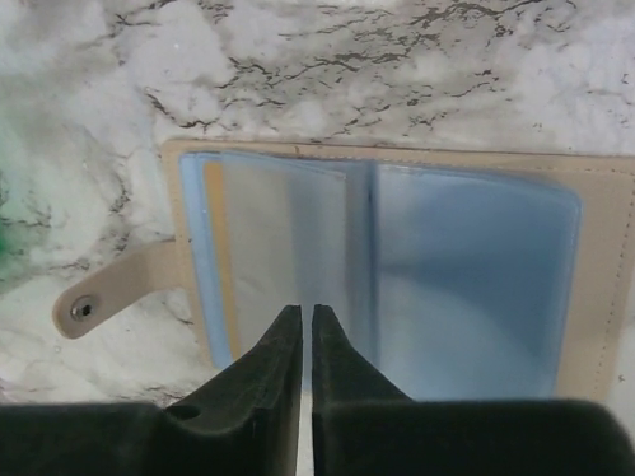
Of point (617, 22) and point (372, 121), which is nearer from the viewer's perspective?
point (617, 22)

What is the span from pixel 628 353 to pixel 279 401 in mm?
120

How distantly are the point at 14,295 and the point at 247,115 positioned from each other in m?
0.20

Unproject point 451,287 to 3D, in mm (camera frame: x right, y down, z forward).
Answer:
(43, 16, 159)

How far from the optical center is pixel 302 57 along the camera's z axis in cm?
15.6

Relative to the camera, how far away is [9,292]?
28.1 centimetres

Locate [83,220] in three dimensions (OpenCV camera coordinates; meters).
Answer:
(-0.107, -0.008, 0.230)

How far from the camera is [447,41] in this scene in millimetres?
137

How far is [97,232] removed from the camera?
0.752 ft

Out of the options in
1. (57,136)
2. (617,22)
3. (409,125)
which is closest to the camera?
(617,22)

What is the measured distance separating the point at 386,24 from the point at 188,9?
0.224 feet

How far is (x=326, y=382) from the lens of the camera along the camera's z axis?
87 millimetres

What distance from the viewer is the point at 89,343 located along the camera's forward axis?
267 mm

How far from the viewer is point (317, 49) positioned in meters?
0.15

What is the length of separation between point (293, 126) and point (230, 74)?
0.091ft

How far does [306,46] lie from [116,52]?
0.255 feet

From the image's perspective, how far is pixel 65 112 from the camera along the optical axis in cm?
20.9

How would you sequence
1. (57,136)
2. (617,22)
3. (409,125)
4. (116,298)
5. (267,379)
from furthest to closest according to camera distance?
(57,136) > (116,298) > (409,125) > (617,22) > (267,379)

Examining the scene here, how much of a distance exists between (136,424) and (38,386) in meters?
0.33

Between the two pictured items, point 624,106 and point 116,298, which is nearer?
point 624,106

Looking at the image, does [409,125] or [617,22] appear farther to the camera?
[409,125]

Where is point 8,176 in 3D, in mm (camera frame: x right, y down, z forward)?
(-148, -29, 241)

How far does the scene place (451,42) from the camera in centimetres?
13.7
